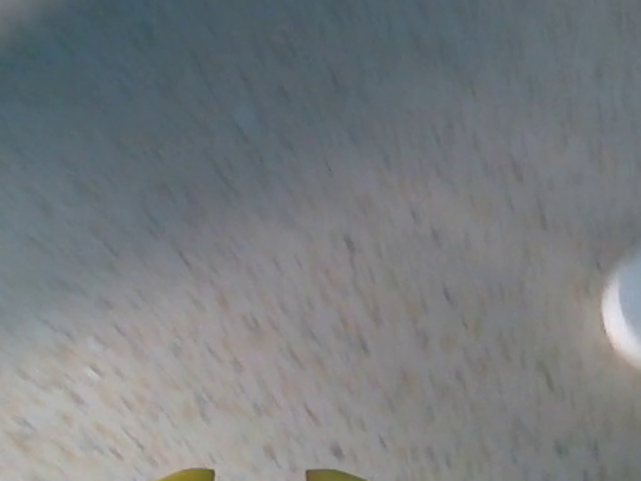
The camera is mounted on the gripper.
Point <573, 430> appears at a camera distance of 8.5 inches.
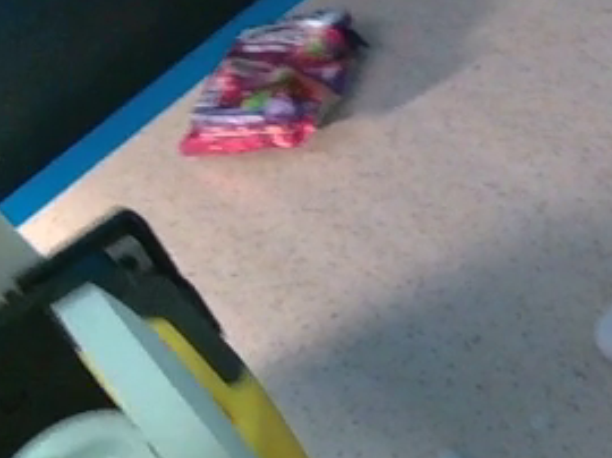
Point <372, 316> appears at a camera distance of 20.3 inches.
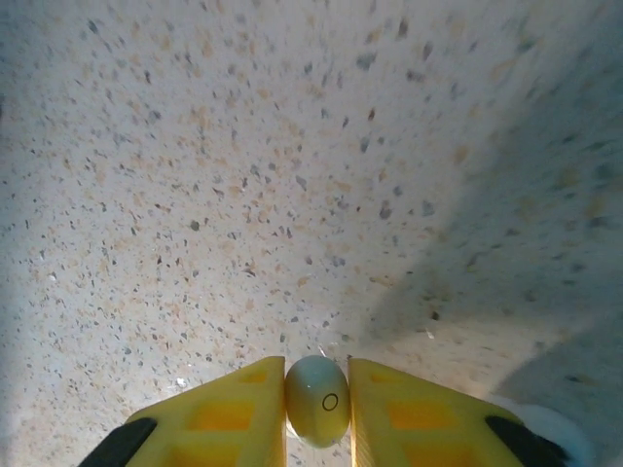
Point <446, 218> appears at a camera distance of 3.3 inches.
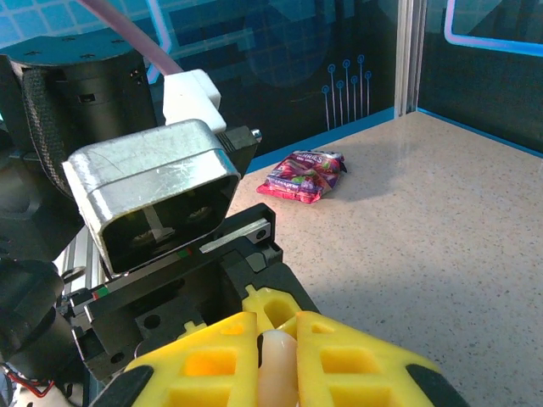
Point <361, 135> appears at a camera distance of 28.0 inches.
